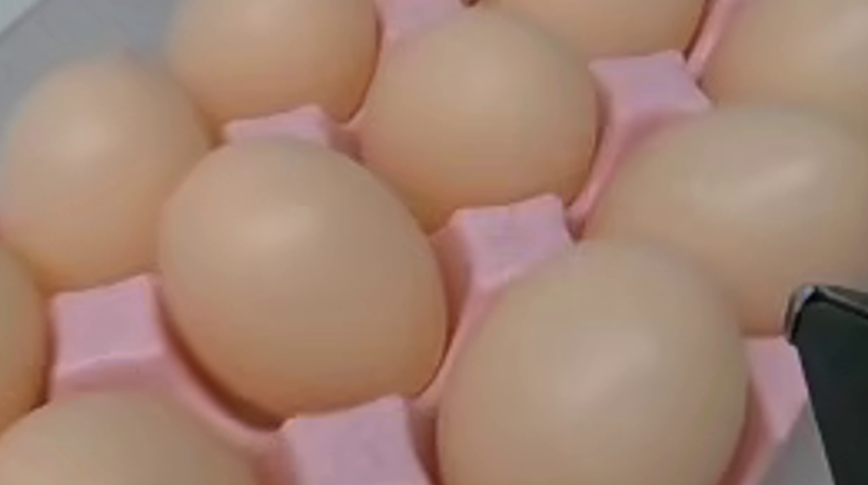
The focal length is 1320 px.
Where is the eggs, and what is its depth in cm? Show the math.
Pixel: (300, 270)
Endpoints: (269, 138), (328, 410)
Size in the image = √((328 − 269)² + (410 − 138)²) = 278 px
Real size ≈ 4.2 cm
Distance = focal length × real size / size in the image = 1320 × 4.2 / 278 = 19.9 cm
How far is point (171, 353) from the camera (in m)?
0.191
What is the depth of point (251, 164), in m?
0.193
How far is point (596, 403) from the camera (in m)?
0.163
